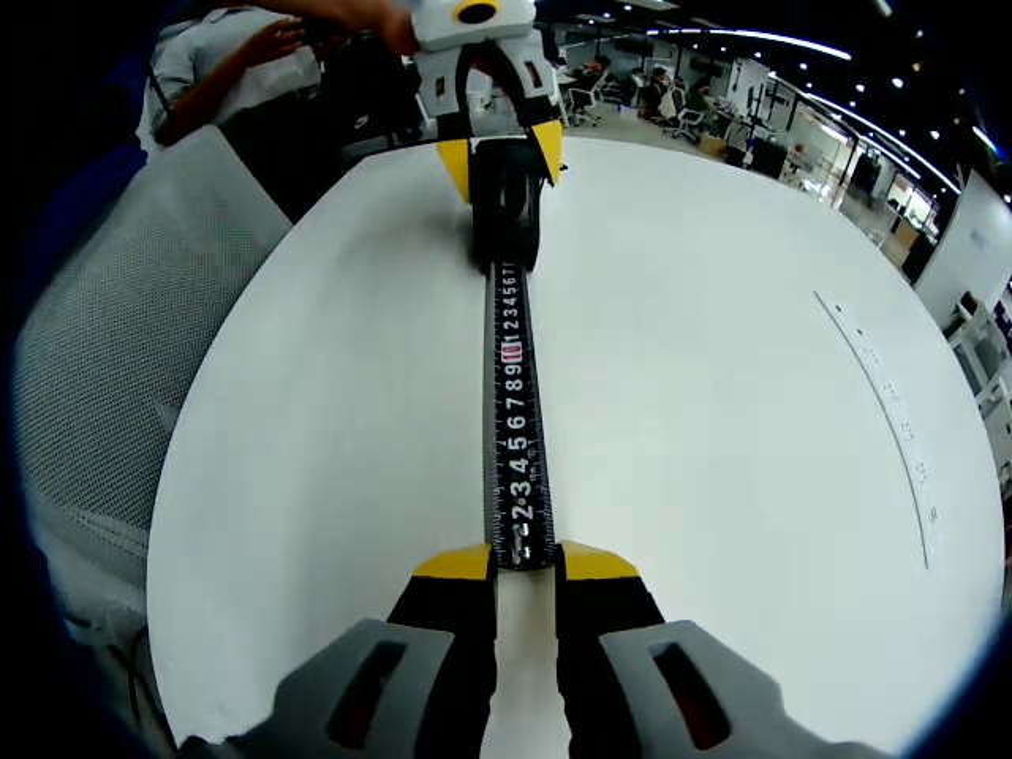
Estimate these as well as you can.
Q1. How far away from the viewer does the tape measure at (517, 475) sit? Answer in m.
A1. 0.13 metres

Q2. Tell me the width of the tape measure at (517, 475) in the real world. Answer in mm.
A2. 22 millimetres

